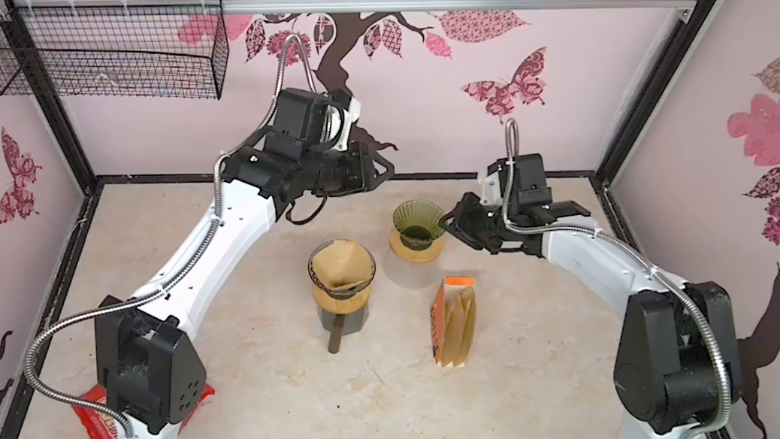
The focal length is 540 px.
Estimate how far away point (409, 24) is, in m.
1.010
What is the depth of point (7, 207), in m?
0.969
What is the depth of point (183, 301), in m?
0.518
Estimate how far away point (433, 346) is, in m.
0.969
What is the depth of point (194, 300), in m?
0.529
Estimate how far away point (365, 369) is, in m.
0.941
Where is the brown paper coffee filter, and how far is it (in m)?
(340, 261), 0.905 m
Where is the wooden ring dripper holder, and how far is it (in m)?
(342, 307), 0.904 m
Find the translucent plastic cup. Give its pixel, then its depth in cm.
(403, 274), 103.6 cm
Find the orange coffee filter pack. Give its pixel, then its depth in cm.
(455, 310), 91.7 cm
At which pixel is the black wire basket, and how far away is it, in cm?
(146, 51), 81.4 cm
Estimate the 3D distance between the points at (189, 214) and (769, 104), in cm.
104.2
